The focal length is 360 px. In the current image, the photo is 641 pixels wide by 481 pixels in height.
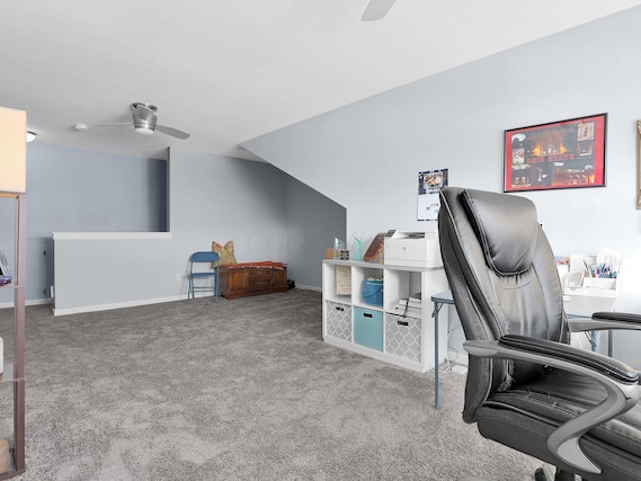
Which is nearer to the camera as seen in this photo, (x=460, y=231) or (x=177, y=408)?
(x=460, y=231)

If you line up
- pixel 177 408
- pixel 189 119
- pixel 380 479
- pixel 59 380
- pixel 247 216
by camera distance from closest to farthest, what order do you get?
pixel 380 479
pixel 177 408
pixel 59 380
pixel 189 119
pixel 247 216

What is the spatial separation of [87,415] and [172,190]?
4.01 metres

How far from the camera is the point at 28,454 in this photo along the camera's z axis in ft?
5.47

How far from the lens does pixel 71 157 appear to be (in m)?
5.50

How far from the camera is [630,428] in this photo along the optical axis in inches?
34.9

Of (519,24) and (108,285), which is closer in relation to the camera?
(519,24)

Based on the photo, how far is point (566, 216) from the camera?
2.41m

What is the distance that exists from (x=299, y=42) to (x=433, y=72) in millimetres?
1166

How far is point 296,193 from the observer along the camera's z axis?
6.75 m

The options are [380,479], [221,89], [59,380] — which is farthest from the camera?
[221,89]

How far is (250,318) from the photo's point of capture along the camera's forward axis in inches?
172

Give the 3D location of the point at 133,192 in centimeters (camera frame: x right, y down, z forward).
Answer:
(-318, -82, 613)

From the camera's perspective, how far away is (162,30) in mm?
2405

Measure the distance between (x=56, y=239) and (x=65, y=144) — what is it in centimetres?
168

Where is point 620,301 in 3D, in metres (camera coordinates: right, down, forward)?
(1.81, 0.37, 2.20)

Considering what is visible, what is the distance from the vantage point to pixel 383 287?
298 centimetres

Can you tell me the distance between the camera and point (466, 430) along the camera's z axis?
1.88 metres

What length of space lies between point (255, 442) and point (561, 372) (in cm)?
138

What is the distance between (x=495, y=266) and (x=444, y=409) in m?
1.25

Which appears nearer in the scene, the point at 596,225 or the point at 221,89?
the point at 596,225

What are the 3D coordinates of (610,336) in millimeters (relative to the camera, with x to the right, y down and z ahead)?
(1458, 482, 1839)

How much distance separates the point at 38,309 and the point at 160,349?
2959 millimetres
